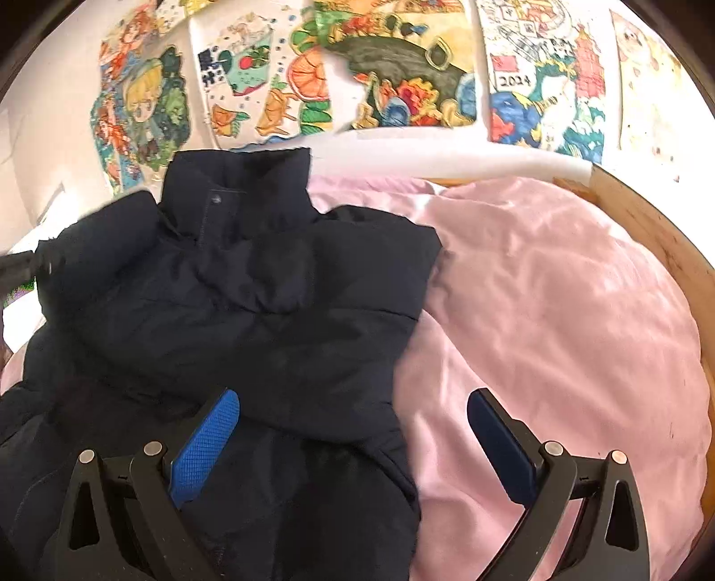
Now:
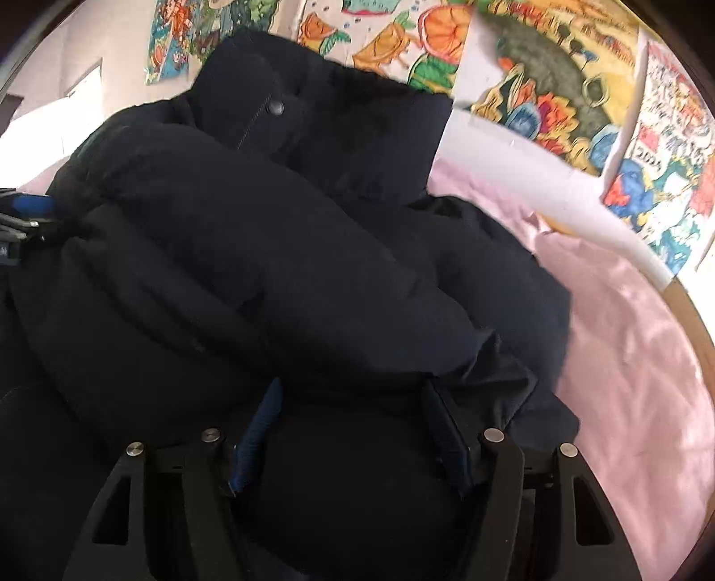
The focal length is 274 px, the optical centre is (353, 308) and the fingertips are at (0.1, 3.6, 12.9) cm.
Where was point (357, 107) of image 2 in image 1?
[258, 181]
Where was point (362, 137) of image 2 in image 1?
[265, 198]
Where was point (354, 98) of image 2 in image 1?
[257, 174]
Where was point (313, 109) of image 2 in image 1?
[237, 192]
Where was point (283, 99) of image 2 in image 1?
[218, 192]
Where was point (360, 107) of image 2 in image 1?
[259, 181]
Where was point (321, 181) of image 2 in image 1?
[251, 231]
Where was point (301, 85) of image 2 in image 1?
[226, 174]
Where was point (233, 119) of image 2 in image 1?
[195, 214]
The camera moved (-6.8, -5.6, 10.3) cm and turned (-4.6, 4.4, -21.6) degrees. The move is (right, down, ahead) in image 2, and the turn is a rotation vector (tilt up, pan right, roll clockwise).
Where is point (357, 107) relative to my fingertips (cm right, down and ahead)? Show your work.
Match in image 1: (258, 181)
Lens distortion: too large to triangulate
Estimated depth: about 17.7 cm
Right of the camera: about 0.3 cm
Down from the camera: about -16.1 cm
Offset = (right, down, depth) - fingertips = (0.3, -16.1, 17.7) - (0.1, 3.6, 12.9) = (0.2, -19.7, 4.8) cm
Between the fingers? no
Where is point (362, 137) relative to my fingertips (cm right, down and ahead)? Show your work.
Match in image 1: (265, 198)
Lens distortion: too large to triangulate
Estimated depth: about 17.4 cm
Right of the camera: about 0.6 cm
Down from the camera: about -12.6 cm
Offset = (right, down, depth) - fingertips = (0.6, -12.6, 17.4) - (0.1, 3.6, 12.9) = (0.5, -16.2, 4.5) cm
Between the fingers? no
